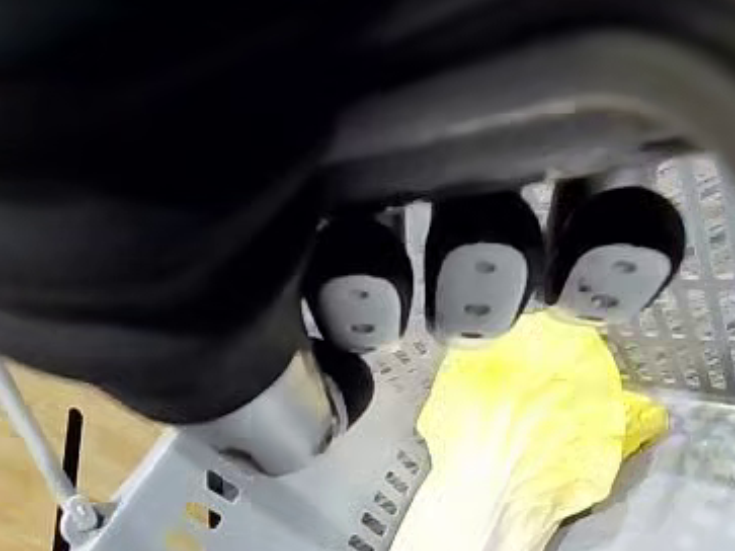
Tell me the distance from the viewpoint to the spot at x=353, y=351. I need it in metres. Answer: roughly 0.112 metres
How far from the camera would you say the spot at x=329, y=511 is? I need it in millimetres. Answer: roughly 248 millimetres
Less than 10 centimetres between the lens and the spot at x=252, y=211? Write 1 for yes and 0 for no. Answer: 1
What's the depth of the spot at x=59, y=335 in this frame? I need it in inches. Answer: roughly 2.6 inches
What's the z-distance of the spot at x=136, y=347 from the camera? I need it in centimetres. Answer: roughly 6.9 centimetres
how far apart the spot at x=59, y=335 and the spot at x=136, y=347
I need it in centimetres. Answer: roughly 0.8 centimetres
